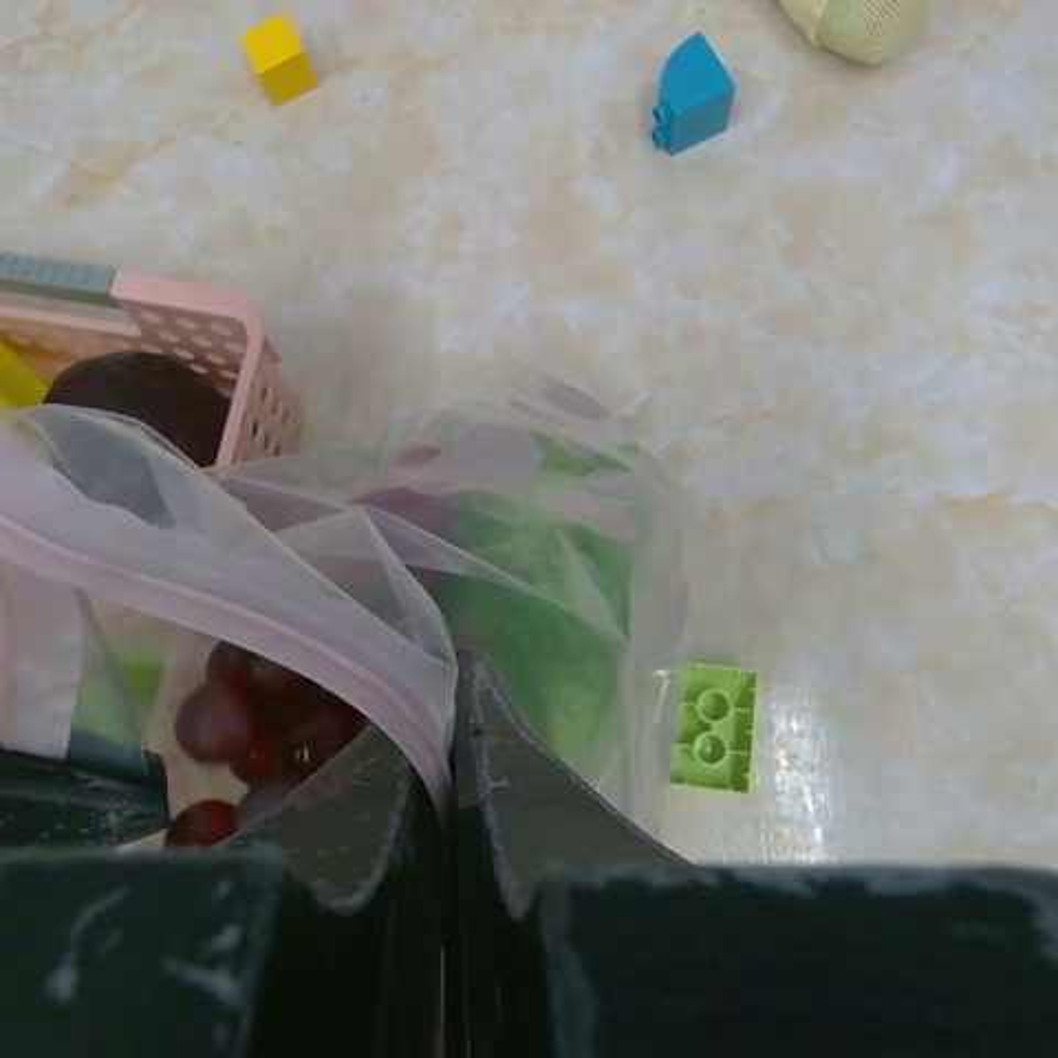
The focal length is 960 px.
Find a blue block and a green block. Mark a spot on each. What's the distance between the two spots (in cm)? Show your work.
Blue block: pixel (693, 87), depth ~ 40.5 cm
Green block: pixel (713, 750), depth ~ 36.7 cm
Offset in the image plane ~ 27.5 cm
Depth offset = 40.5 - 36.7 = 3.8 cm
Distance = sqrt(offset in the image plane**2 + depth offset**2) = sqrt(27.5**2 + 3.8**2) = 27.8 cm
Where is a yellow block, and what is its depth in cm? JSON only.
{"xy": [272, 42], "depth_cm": 44.3}
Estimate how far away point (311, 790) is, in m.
0.09
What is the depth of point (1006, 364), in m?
0.40
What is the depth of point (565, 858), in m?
0.07
